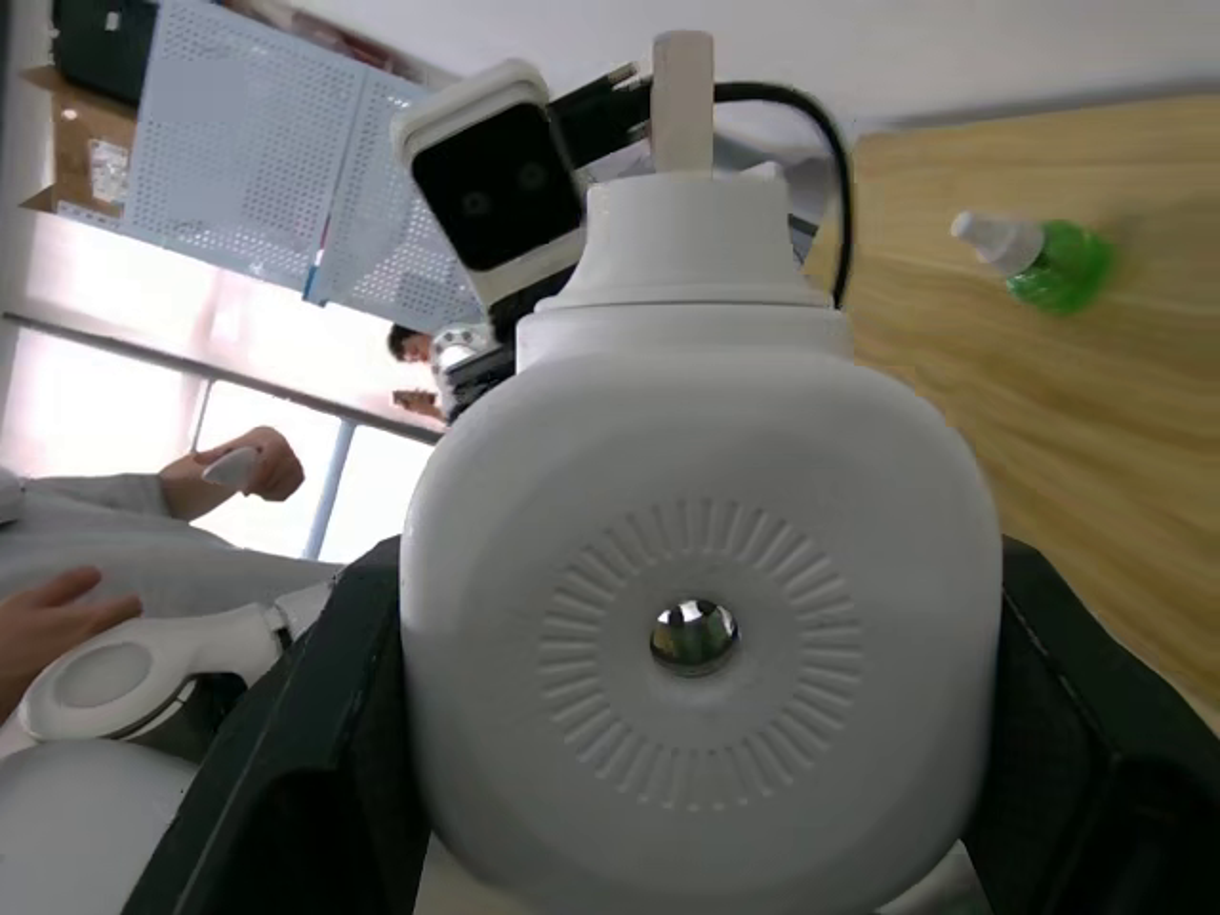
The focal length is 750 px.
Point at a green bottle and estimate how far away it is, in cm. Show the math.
Pixel: (1053, 262)
Edge pixels: (956, 220), (1100, 286)
Span in pixels = sqrt((1100 - 956)**2 + (286 - 220)**2) = 158 px
Physical span ~ 7.9 cm
Distance = focal length * physical span / span in pixels = 750 * 7.9 / 158 = 37.5 cm
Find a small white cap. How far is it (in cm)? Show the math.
Pixel: (1005, 243)
Edge pixels: (959, 239), (1040, 252)
Span in pixels = sqrt((1040 - 959)**2 + (252 - 239)**2) = 82 px
Physical span ~ 3.8 cm
Distance = focal length * physical span / span in pixels = 750 * 3.8 / 82 = 34.8 cm
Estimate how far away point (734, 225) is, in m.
0.074
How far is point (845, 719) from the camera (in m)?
0.069
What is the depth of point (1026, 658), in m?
0.068
